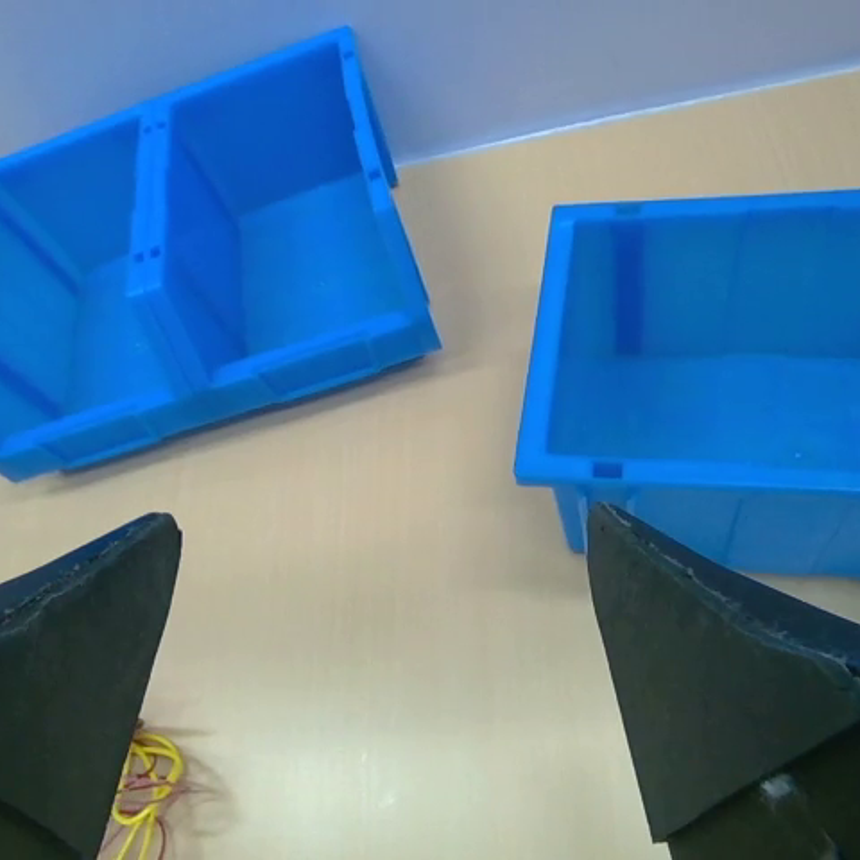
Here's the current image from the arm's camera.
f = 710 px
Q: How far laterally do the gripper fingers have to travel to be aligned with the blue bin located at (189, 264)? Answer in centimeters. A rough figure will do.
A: Estimate: 13 cm left.
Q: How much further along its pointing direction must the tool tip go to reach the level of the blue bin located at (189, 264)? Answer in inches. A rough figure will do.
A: About 12 in along the axis.
